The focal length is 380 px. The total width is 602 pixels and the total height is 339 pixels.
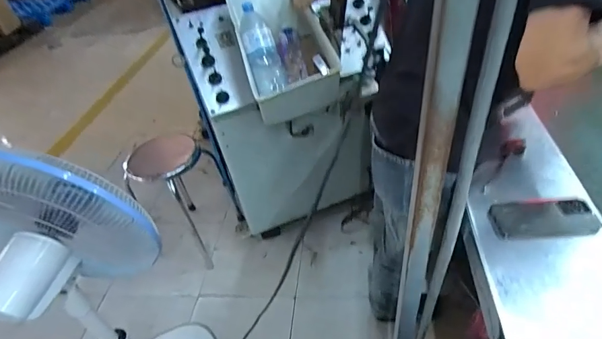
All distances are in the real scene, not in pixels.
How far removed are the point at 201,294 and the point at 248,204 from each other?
16.99 inches

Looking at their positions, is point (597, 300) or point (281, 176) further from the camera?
point (281, 176)

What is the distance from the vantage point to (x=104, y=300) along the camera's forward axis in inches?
61.55

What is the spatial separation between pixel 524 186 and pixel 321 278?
0.997 metres

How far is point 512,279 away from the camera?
571 millimetres

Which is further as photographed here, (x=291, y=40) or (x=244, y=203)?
(x=244, y=203)

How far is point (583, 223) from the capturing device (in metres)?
0.623

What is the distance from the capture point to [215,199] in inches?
70.54

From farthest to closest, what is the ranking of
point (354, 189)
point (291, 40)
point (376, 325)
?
point (354, 189) → point (376, 325) → point (291, 40)

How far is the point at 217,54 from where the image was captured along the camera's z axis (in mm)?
1206

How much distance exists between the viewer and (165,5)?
148.7cm

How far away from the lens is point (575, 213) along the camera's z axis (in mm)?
641

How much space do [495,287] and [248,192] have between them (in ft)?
3.657

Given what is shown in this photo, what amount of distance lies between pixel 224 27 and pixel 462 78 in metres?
1.068

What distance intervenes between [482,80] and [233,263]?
147.7 centimetres

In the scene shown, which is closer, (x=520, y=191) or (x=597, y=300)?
(x=597, y=300)

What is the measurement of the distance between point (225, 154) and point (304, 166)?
1.185ft

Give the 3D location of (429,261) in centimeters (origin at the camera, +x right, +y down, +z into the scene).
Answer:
(18.8, 13.4, 53.0)

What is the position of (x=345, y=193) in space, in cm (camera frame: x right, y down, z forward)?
(20.6, 11.4, 172.0)

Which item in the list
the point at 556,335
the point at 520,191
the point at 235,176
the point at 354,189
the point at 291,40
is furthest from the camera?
the point at 354,189

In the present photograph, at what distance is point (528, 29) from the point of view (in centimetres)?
51.7

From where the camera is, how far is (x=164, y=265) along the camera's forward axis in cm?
164.8

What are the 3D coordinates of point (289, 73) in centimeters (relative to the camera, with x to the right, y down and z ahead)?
(-3.1, -28.4, 115.4)
